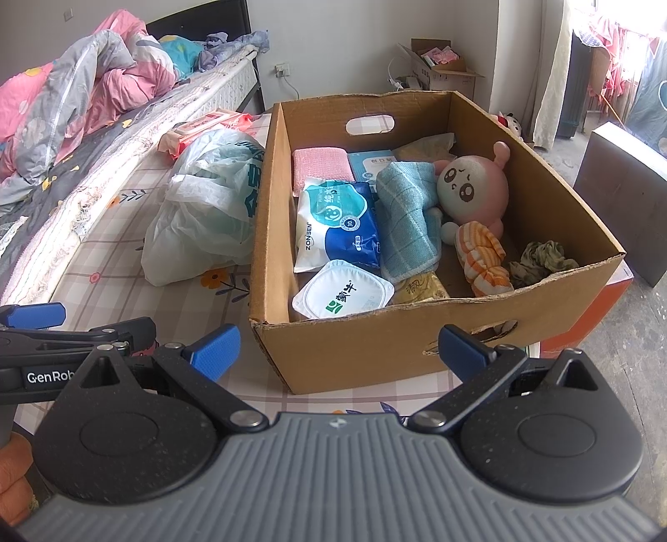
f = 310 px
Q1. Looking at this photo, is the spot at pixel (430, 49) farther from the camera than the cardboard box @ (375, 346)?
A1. Yes.

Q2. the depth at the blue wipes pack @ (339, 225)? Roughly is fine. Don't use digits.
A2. Thirteen inches.

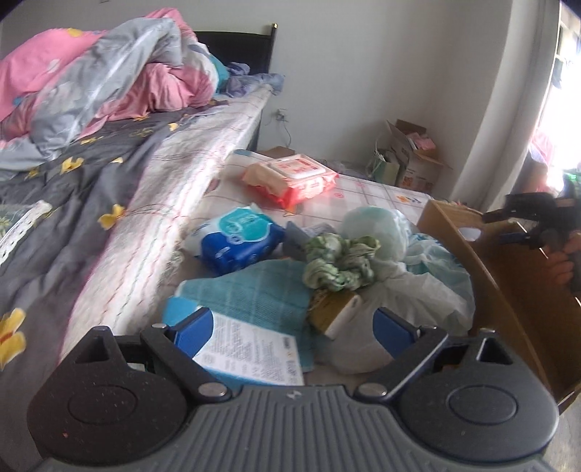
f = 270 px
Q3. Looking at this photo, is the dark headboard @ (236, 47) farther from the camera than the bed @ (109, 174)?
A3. Yes.

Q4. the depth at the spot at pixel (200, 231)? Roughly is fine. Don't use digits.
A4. Thirteen inches.

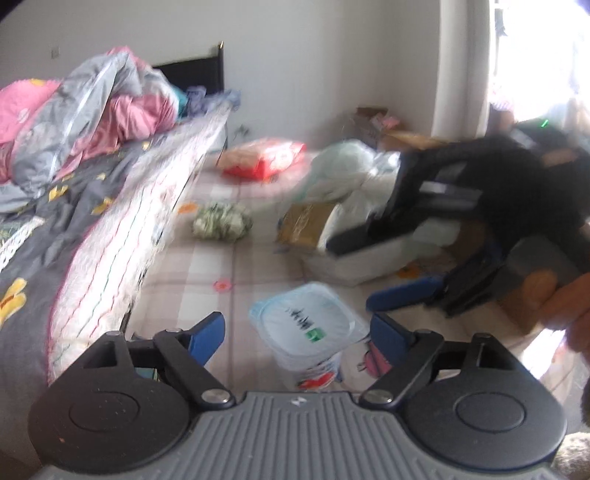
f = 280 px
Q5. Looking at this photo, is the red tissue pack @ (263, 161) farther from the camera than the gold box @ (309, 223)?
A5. Yes.

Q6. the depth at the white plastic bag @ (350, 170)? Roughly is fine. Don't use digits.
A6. Thirteen inches.

